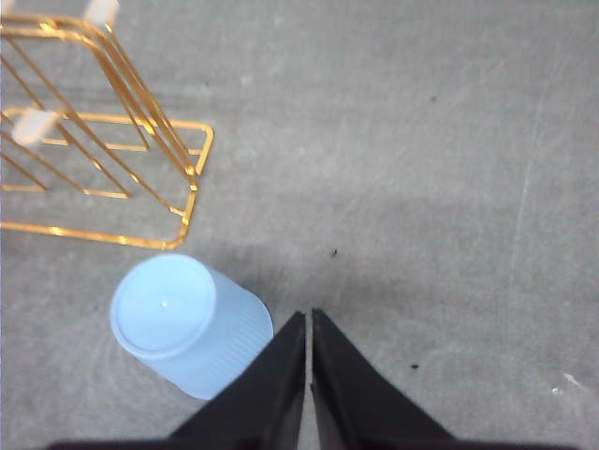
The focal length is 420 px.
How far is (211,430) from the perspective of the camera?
0.07 metres

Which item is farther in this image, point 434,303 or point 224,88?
point 224,88

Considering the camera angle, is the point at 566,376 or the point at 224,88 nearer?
the point at 566,376

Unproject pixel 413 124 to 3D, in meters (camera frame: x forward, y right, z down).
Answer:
(0.391, 0.097, -0.092)

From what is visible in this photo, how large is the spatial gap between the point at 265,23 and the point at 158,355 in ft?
1.24

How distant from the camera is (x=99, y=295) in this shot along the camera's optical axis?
0.34 meters

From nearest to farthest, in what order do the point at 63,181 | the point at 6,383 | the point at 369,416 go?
1. the point at 369,416
2. the point at 6,383
3. the point at 63,181

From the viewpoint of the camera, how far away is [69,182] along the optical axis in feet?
1.24

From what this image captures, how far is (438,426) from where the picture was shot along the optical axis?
0.230ft

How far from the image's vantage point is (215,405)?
75mm

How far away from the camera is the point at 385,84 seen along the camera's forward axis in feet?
1.35

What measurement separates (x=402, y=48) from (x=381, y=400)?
42.1 cm

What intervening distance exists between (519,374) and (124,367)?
28.5 cm

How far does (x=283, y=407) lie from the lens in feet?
0.25

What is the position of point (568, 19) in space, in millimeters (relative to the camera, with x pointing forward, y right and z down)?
(432, 266, -209)

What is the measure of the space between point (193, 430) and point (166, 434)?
0.27 m

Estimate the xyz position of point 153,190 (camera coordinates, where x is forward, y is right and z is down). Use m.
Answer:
(0.382, -0.139, -0.030)

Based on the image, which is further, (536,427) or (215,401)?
(536,427)

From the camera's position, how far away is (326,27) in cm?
45.3

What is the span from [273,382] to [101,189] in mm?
359

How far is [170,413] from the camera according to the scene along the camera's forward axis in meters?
0.30

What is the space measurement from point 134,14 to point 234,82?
0.17 metres

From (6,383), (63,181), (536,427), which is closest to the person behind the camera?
(536,427)
